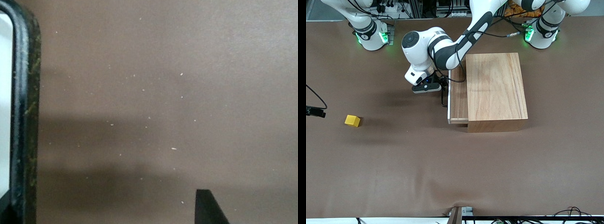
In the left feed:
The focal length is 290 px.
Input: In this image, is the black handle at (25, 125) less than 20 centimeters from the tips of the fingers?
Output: yes
